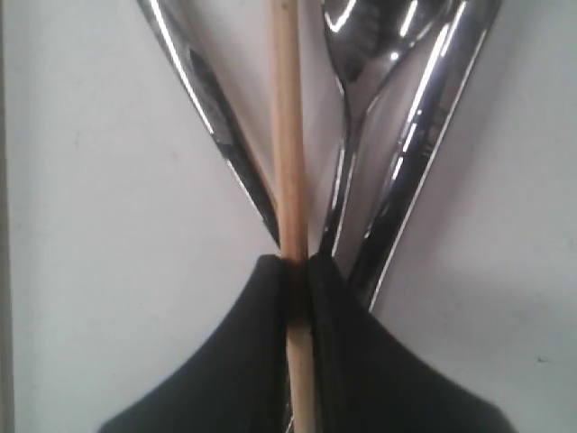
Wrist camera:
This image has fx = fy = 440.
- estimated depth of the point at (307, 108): 118 mm
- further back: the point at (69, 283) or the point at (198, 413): the point at (69, 283)
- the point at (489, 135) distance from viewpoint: 125 mm
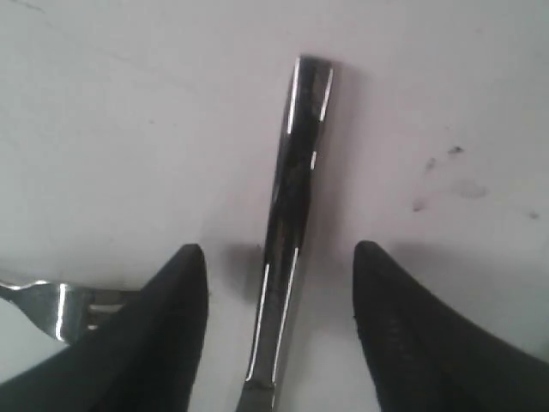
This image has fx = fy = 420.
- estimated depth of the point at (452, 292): 143 mm
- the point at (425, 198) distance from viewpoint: 132 mm
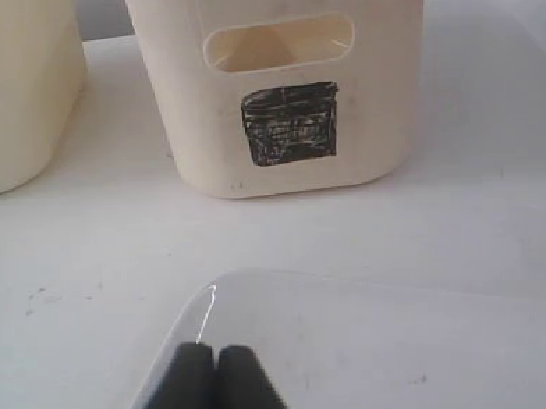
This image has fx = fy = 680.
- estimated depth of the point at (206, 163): 449 mm
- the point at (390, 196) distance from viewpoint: 451 mm
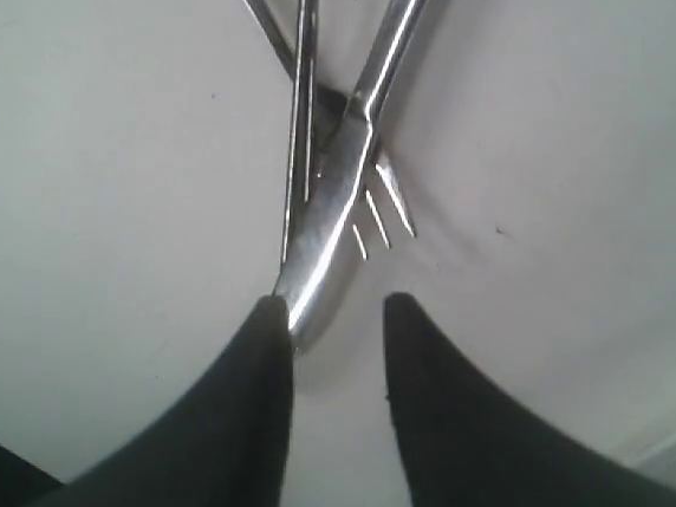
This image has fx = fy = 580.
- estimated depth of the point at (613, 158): 176 mm
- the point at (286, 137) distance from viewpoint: 189 mm
